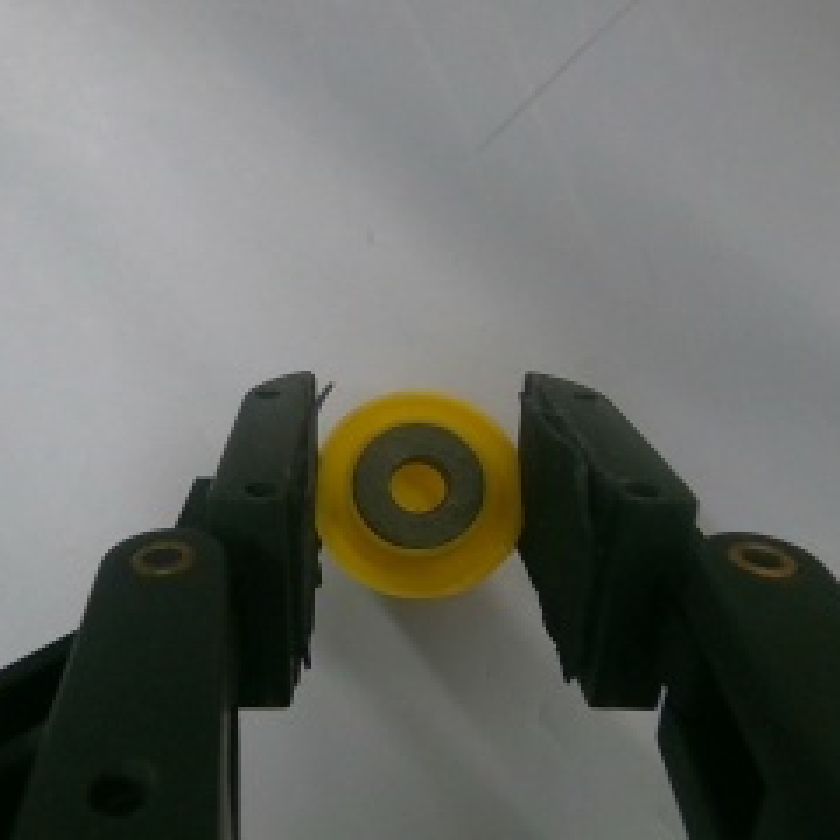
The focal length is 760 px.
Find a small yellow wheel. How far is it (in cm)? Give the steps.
Pixel: (421, 491)
Endpoints: (418, 393), (418, 596)
Apparent size = 596 - 393 = 203 px
True size: about 2.4 cm
Distance from the camera = focal length * true size / apparent size = 760 * 2.4 / 203 = 9.0 cm
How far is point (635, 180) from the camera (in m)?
0.150
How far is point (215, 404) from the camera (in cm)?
14.2
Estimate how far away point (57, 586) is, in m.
0.134
